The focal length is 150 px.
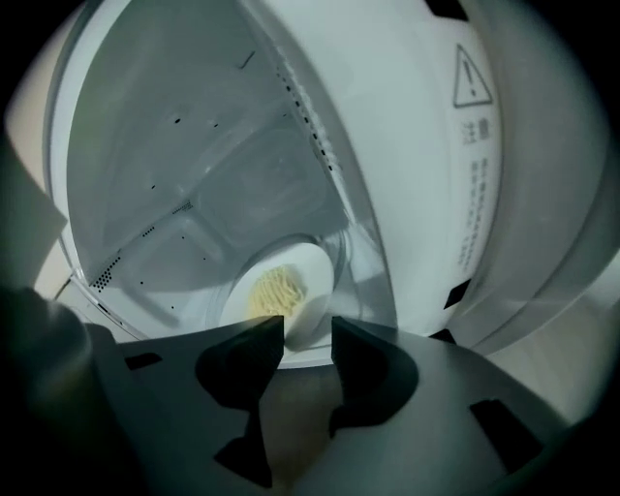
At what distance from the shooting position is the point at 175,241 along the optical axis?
0.782 feet

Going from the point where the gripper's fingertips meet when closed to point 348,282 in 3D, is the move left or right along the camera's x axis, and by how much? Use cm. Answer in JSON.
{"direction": "right", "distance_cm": 4.6}

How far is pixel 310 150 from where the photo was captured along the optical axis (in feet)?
0.741

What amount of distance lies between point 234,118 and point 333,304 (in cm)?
24.0

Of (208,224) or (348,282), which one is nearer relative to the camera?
(348,282)

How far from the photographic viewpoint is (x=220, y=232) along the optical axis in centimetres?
33.2

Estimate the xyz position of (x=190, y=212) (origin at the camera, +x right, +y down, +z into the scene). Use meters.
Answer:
(-0.269, -0.080, 0.278)

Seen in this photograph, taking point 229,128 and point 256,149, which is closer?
point 229,128

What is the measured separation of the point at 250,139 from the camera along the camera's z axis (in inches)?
7.76

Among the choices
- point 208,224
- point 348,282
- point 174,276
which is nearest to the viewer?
point 348,282

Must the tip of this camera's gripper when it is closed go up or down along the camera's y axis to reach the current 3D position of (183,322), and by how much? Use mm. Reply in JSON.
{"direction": "down", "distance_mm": 74}

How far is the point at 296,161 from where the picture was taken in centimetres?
23.8

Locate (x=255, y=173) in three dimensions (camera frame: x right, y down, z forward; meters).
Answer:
(-0.100, -0.140, 0.252)

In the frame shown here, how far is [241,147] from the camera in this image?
0.209 metres

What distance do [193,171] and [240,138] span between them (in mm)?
97

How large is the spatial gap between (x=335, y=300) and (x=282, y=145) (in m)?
0.252

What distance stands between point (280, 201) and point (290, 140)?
11.4 centimetres

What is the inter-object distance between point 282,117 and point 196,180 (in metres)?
0.190

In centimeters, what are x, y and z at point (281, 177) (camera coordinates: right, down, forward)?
(-5.0, -13.1, 25.7)

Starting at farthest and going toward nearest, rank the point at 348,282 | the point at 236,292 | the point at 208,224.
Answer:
the point at 208,224
the point at 236,292
the point at 348,282

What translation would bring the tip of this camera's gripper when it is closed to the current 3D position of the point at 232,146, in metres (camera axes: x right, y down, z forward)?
(-0.115, -0.215, 0.086)

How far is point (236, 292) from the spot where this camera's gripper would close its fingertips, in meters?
0.105

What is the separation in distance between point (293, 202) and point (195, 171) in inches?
7.41

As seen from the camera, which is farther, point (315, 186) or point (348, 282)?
point (315, 186)

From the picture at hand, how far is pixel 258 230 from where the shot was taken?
32.5 cm

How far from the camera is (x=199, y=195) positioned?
0.898 ft

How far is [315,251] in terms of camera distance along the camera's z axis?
15.4 centimetres
